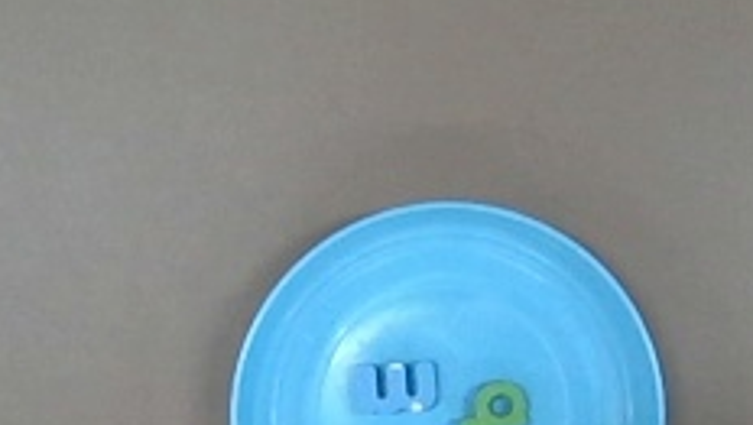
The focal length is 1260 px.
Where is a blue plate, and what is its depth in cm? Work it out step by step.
Location: (452, 381)
Opposite edges: (232, 416), (663, 416)
Size in pixels = 663 - 232 = 431 px
Real size: about 19.9 cm
Depth = focal length * real size / size in pixels = 1260 * 19.9 / 431 = 58.2 cm
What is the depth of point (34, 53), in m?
0.589
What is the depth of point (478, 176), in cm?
59.9
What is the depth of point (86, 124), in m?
0.592
